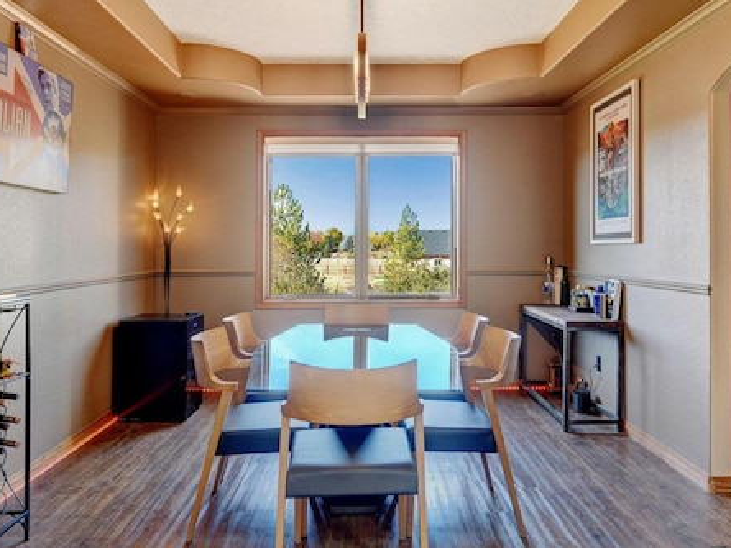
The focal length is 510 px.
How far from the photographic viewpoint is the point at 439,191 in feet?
16.3

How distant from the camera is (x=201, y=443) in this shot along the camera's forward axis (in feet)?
11.3

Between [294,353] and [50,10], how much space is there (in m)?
2.23

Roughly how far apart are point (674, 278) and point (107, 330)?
152 inches

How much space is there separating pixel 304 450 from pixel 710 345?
7.33 ft

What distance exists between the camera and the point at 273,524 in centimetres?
236

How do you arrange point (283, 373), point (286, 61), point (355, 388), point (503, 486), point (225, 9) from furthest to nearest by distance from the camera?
point (286, 61) → point (225, 9) → point (503, 486) → point (283, 373) → point (355, 388)

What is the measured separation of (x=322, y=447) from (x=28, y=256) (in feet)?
6.89

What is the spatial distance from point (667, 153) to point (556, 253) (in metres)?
1.76

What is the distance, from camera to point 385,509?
251 centimetres

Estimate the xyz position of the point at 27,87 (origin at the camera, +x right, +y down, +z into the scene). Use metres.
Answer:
(-1.81, -1.00, 2.78)

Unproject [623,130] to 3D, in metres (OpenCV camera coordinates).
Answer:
(1.82, -1.01, 3.61)

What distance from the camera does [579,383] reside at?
4.19 metres

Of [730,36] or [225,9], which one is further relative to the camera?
[225,9]

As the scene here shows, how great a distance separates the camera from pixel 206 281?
189 inches

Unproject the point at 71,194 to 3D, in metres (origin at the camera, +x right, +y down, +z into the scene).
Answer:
(-1.89, -0.51, 3.33)

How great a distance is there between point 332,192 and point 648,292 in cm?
286

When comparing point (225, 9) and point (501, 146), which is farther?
point (501, 146)

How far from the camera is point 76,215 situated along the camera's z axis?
3.40 meters

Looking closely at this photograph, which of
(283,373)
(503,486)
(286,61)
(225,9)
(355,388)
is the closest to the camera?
(355,388)

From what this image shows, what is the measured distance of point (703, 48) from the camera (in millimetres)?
2775

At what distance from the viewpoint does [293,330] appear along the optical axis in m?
3.37

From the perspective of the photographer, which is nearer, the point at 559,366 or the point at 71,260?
the point at 71,260
